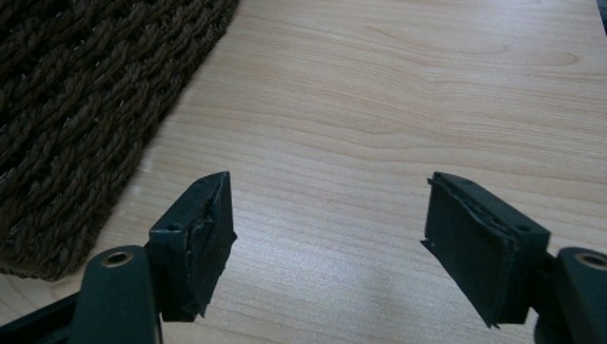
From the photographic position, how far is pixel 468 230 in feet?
0.254

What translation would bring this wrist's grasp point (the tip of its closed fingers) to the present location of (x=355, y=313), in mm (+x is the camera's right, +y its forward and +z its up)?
(14, 22, -55)

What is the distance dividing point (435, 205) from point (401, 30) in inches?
7.07

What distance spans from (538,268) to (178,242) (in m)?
0.076

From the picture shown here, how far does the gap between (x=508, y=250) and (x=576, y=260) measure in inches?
0.45

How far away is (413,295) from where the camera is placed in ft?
0.448

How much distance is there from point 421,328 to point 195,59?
0.203 meters

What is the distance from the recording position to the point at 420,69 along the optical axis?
0.679 ft

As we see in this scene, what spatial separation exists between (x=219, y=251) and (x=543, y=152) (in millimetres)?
179

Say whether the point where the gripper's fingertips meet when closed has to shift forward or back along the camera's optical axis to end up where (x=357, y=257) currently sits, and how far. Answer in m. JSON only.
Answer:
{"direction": "forward", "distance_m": 0.034}

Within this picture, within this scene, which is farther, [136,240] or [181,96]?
[181,96]

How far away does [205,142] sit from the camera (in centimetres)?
18.5

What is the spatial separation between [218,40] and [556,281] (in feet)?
0.783

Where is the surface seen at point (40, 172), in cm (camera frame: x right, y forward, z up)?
(-10.4, 12.3, 0.0)

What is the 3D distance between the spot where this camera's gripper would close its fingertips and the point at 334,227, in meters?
0.047

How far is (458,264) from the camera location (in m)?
0.083

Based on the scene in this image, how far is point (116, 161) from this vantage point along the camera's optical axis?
0.523 ft

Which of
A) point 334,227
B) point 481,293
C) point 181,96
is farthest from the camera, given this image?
point 181,96

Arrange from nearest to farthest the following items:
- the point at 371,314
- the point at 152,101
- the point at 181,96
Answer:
the point at 371,314 < the point at 152,101 < the point at 181,96

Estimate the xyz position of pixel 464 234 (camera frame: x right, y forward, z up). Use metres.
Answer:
(0.041, 0.079, -0.016)

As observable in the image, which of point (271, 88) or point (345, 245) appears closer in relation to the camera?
point (345, 245)

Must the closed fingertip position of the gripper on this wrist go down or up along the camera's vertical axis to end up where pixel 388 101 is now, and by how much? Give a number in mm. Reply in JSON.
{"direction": "up", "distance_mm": 51}

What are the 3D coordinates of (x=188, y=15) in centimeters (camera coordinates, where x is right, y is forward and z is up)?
(-7.1, 19.2, 9.7)

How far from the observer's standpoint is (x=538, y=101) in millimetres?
188

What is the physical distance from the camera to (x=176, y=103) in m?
0.202

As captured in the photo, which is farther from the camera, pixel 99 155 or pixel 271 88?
pixel 271 88

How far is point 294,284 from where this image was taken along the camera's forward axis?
0.142m
